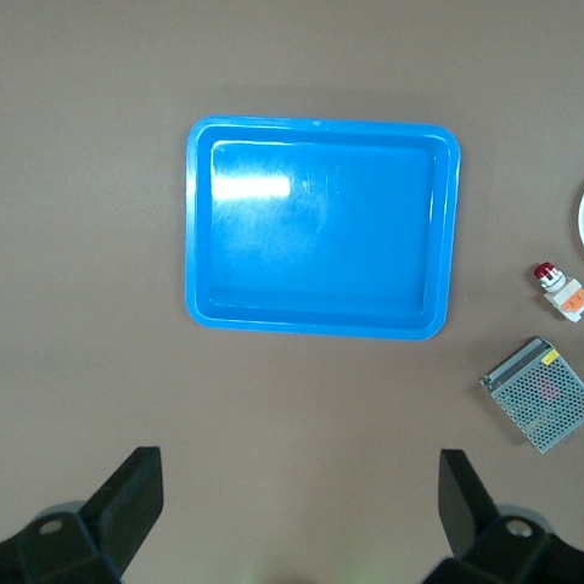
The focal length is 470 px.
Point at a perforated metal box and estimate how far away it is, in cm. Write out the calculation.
Position in the image: (535, 386)
Opposite edges: (511, 357), (572, 431)
Size in the image = sqrt((572 - 511)**2 + (431 - 357)**2) = 96 px
True size ~ 12.2 cm
Distance = focal length * true size / size in the image = 470 * 12.2 / 96 = 59.7 cm
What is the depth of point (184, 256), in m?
0.625
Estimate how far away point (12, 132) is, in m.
0.607
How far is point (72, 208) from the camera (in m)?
0.619
